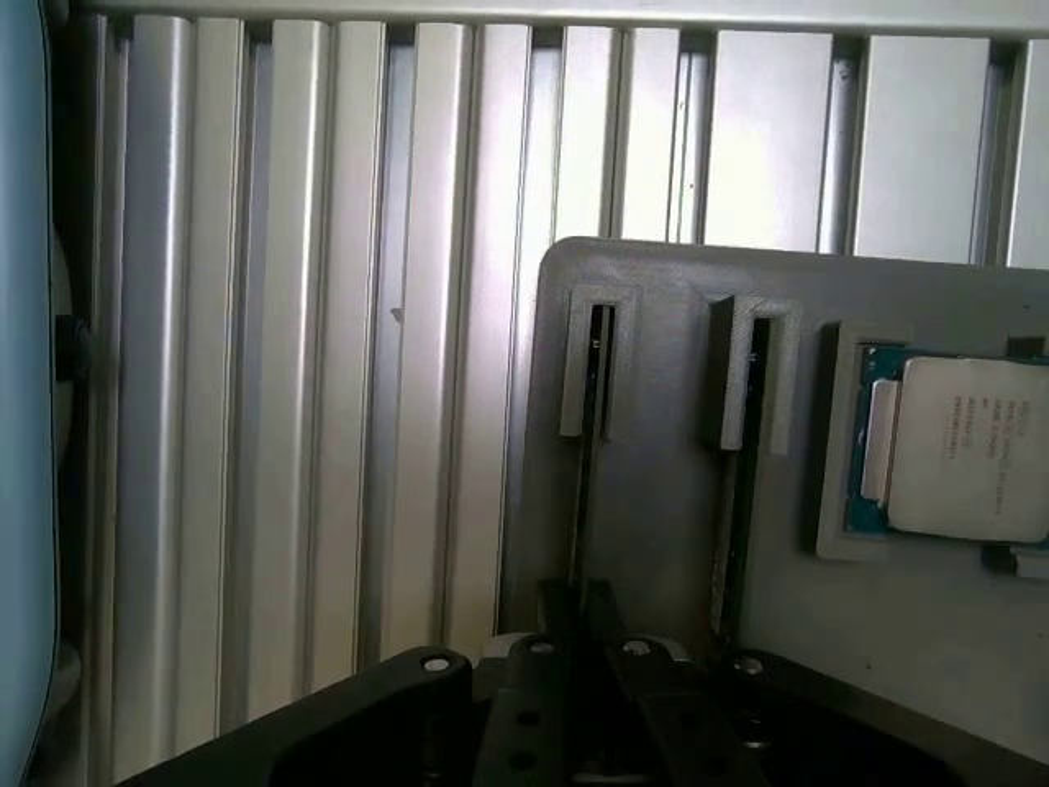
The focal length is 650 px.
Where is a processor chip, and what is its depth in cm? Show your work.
Pixel: (969, 448)
Endpoints: (965, 537), (972, 357)
Span in pixels = √((972 − 965)² + (537 − 357)²) = 180 px
Actual span ≈ 4.3 cm
Distance from the camera = focal length × actual span ÷ span in pixels = 650 × 4.3 ÷ 180 = 15.5 cm
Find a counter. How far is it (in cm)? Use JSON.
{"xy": [328, 359], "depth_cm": 18.0}
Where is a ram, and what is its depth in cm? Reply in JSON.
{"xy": [585, 500], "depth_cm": 16.8}
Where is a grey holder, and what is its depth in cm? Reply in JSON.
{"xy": [656, 541], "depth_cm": 17.1}
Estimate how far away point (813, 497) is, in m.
0.168
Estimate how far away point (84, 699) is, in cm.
18.7
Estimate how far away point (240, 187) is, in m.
0.180
